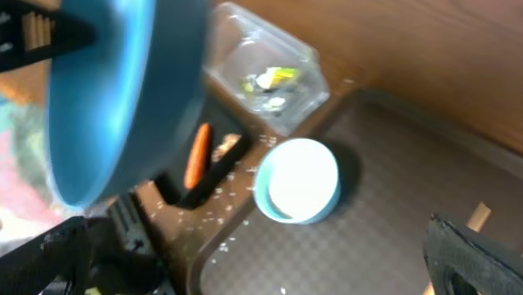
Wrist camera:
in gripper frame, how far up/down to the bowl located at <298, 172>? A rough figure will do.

down 210 mm

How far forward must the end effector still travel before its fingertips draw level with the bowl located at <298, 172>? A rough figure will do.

~354 mm

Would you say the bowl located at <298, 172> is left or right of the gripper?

right

